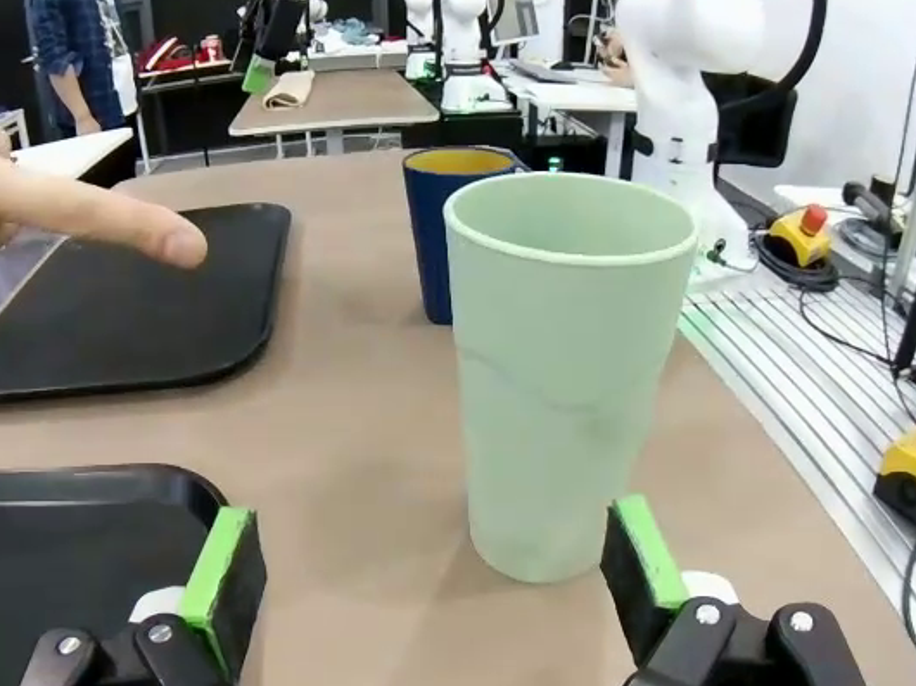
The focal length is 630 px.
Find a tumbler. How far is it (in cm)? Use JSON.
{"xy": [566, 389], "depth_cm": 19.8}
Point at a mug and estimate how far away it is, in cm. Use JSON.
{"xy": [429, 247], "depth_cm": 42.9}
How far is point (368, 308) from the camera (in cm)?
48.5
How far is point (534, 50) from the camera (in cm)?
310.5
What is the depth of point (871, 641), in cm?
21.4
